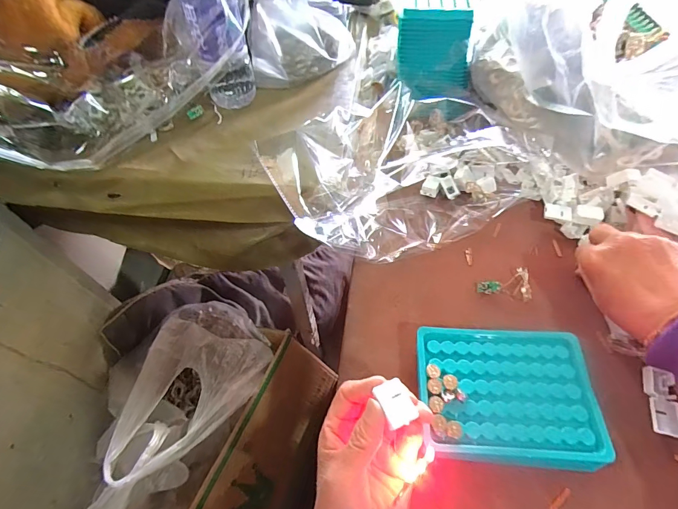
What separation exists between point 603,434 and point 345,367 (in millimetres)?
200

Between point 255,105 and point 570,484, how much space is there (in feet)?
1.839

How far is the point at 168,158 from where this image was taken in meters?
0.479

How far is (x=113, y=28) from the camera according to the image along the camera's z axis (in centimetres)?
44.0

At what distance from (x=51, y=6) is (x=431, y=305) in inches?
21.20

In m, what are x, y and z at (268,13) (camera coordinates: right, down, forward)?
(-0.101, -0.345, 0.528)

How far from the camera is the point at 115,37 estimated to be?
446mm

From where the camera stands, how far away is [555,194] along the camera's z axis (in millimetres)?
418

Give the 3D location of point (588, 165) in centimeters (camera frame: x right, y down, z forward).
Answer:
(25.9, -9.2, 38.3)

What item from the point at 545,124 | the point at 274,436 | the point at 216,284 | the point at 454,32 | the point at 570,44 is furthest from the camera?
the point at 216,284

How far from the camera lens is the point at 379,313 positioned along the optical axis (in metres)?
0.371

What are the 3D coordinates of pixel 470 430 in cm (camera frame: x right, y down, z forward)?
(9.8, 13.0, 27.4)

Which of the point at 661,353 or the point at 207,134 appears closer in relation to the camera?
the point at 661,353

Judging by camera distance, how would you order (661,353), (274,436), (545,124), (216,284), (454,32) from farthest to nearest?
(216,284), (274,436), (454,32), (545,124), (661,353)

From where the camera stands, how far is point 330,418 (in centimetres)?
27.3

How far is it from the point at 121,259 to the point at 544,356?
117.4 cm

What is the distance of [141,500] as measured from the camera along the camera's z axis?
483 mm

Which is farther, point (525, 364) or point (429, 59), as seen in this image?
point (429, 59)

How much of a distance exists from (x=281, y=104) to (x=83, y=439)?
26.04 inches

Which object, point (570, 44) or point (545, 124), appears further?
point (545, 124)

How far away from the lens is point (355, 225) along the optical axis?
1.261 ft

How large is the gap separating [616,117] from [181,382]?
0.690m

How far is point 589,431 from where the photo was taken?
26.9 cm
